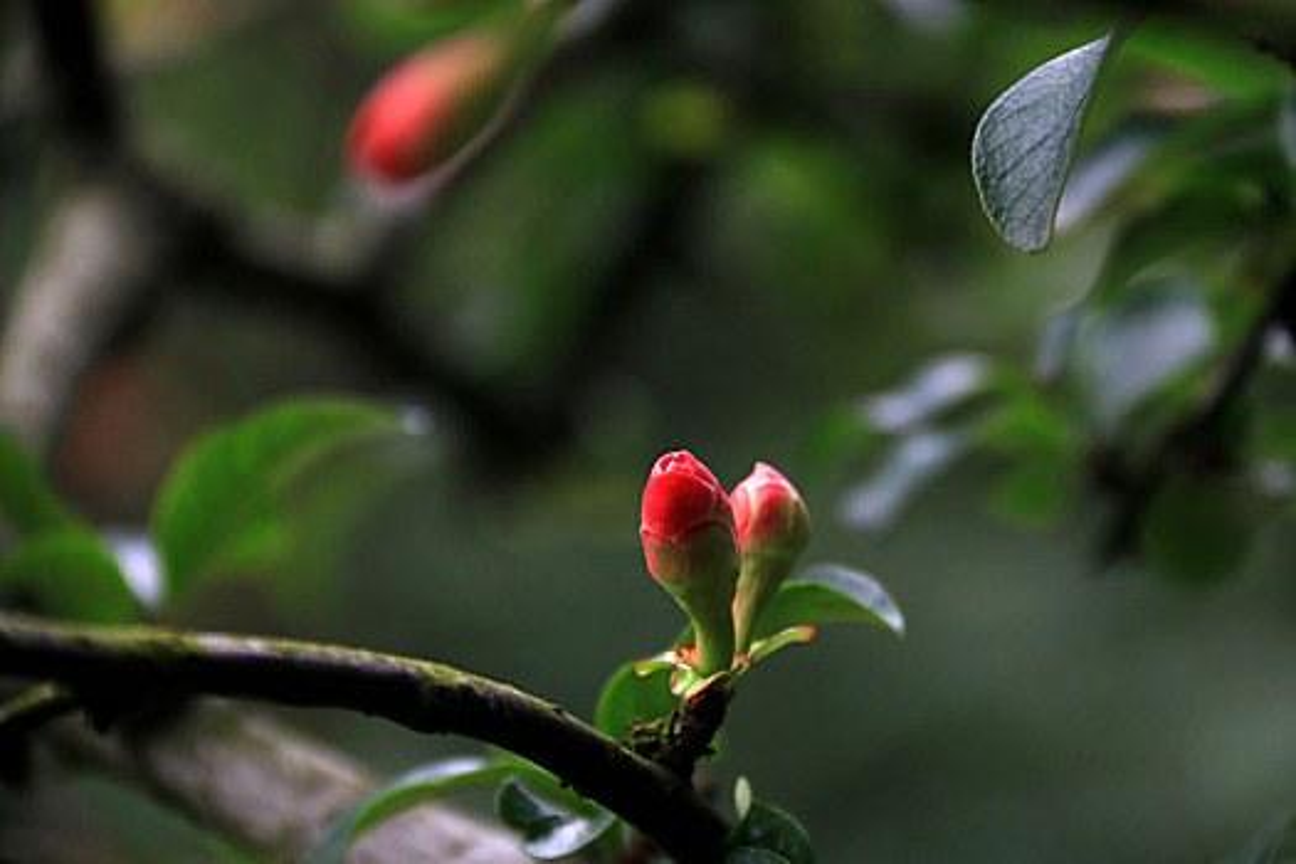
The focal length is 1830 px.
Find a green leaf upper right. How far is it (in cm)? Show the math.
Pixel: (1035, 144)
Opposite edges: (1001, 233), (1082, 45)
Size in pixels = √((1082 − 1001)² + (233 − 45)²) = 205 px
Real size ≈ 2.5 cm
Distance = focal length × real size ÷ size in pixels = 1830 × 2.5 ÷ 205 = 22.3 cm
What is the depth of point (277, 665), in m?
0.196
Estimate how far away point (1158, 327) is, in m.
0.321
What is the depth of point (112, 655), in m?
0.187
